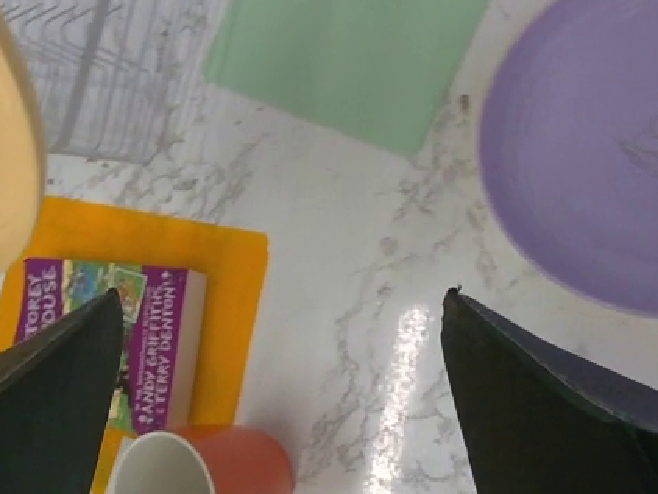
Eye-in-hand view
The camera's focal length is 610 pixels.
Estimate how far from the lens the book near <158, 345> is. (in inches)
~18 in.
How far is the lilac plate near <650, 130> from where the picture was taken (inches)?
~13 in.
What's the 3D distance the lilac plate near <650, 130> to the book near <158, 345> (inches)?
~14 in.
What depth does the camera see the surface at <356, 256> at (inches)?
~17 in.
